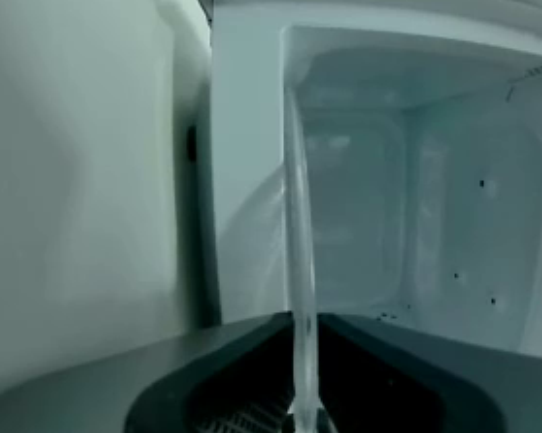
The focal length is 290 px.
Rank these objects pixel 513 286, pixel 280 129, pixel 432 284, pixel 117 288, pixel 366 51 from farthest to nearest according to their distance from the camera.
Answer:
pixel 432 284
pixel 513 286
pixel 366 51
pixel 280 129
pixel 117 288

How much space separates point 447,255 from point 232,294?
0.944 ft

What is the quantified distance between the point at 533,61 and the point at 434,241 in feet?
0.847

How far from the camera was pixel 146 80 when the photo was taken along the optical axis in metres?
0.095

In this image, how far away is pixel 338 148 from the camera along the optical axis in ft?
1.167

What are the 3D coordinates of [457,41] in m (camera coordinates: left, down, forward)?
(-0.083, -0.076, 0.099)

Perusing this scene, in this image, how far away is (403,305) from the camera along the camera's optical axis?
368 millimetres

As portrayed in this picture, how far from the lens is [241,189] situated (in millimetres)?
112

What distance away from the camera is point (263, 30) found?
0.098m

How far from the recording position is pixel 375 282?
38.2 centimetres

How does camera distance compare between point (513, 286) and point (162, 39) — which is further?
point (513, 286)

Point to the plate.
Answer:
[300,249]

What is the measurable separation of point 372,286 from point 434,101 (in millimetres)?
250

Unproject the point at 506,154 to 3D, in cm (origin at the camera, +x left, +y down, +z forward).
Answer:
(-18.9, -4.4, 18.9)

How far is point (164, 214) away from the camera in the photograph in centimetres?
11.8

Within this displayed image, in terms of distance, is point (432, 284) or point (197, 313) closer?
point (197, 313)

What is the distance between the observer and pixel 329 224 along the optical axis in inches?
14.67

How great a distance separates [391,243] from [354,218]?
63 mm
